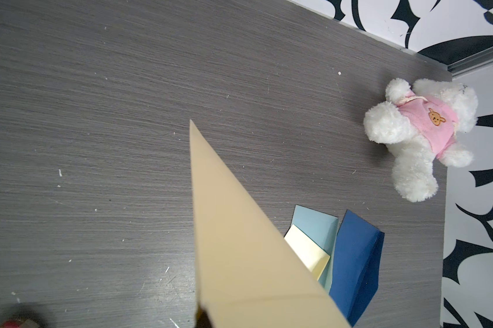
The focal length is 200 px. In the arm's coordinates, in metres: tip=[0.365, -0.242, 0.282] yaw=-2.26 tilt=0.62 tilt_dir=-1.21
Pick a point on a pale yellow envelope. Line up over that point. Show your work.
Pale yellow envelope: at (287, 317)
Spot straight below the gripper: (208, 208)
Offset right in the image ≈ -0.002 m
Offset up in the image ≈ 0.002 m
Image right, in the arm's axes = (cos(yaw), sin(yaw)) = (cos(-2.26), sin(-2.26)) = (-0.636, -0.772)
Image up, in the arm's axes = (-sin(yaw), cos(yaw)) = (0.772, -0.636)
Move = offset right · image right + offset up · image up = -0.002 · (-0.636, -0.772) + 0.002 · (0.772, -0.636) = (0.003, 0.000) m
Target = tip + move = (0.365, -0.242) + (0.003, 0.000) = (0.368, -0.242) m
Distance to move = √(0.003² + 0.000²) = 0.003 m
Lined up to begin with (within 0.02 m)? 0.003 < 0.02, so yes
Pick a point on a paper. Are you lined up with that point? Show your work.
Paper: at (310, 253)
Spot straight below the gripper: (208, 208)
Offset right in the image ≈ 0.205 m
Offset up in the image ≈ -0.097 m
Image right, in the arm's axes = (cos(yaw), sin(yaw)) = (cos(-2.26), sin(-2.26)) = (-0.636, -0.772)
Image up, in the arm's axes = (-sin(yaw), cos(yaw)) = (0.772, -0.636)
Move = offset right · image right + offset up · image up = 0.205 · (-0.636, -0.772) + (-0.097) · (0.772, -0.636) = (-0.205, -0.097) m
Target = tip + move = (0.365, -0.242) + (-0.205, -0.097) = (0.160, -0.339) m
Distance to move = √((-0.205)² + (-0.097)²) = 0.227 m
Lined up (within 0.02 m)? 0.227 ≥ 0.02, so no
